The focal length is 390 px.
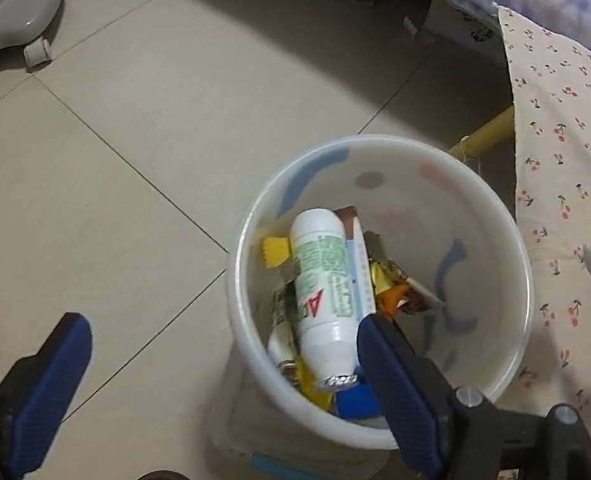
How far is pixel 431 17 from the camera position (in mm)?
771

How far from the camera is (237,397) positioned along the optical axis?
33.7 cm

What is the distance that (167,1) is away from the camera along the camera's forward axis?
2.439 ft

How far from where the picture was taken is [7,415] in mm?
57

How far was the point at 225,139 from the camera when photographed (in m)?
0.597

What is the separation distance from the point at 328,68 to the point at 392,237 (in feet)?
1.639

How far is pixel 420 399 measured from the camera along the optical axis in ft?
0.262

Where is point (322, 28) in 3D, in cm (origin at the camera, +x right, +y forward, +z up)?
(7.5, 75.0, 45.1)

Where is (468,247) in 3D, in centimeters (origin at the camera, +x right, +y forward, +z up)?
(12.9, 26.7, -0.7)

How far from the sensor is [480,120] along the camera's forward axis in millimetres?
704

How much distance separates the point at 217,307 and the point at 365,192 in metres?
0.284

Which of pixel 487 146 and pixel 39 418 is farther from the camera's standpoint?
pixel 487 146

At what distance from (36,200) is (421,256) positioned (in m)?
0.549

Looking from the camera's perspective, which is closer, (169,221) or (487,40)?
(169,221)

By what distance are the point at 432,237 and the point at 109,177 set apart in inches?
18.63

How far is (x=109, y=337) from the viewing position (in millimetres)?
450

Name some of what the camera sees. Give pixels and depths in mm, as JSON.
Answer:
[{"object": "bin", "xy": [489, 224], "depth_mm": 235}, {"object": "tiled floor", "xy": [113, 148], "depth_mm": 562}]

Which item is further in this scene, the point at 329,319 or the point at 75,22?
the point at 75,22
